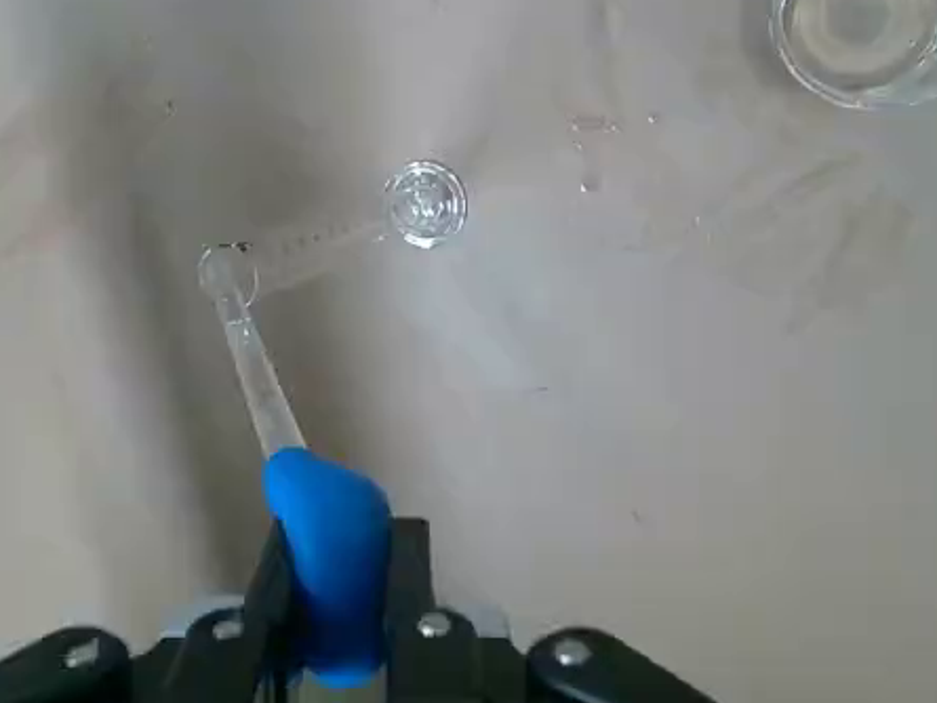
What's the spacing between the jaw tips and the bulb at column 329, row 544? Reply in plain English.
Straight-line range from the fingertips to the bulb at column 329, row 544: 2.6 centimeters.
